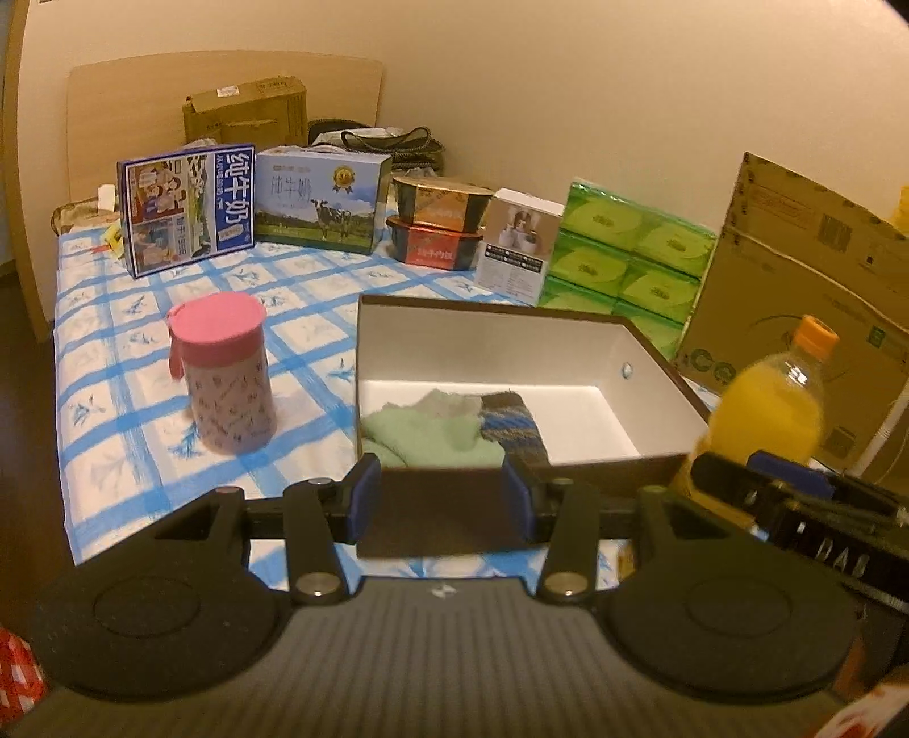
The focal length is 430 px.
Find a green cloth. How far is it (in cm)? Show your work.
Position in the image: (421, 439)
Edges: (363, 435), (481, 437)
Size in the image = √((481 - 363)² + (437 - 435)²) = 118 px
True size ≈ 11.7 cm
Distance = focal length · true size / size in the image = 430 · 11.7 / 118 = 42.6 cm
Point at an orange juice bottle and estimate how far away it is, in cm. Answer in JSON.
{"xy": [771, 408], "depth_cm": 20.8}
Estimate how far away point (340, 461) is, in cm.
39.6
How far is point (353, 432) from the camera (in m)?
0.43
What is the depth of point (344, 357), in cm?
54.0
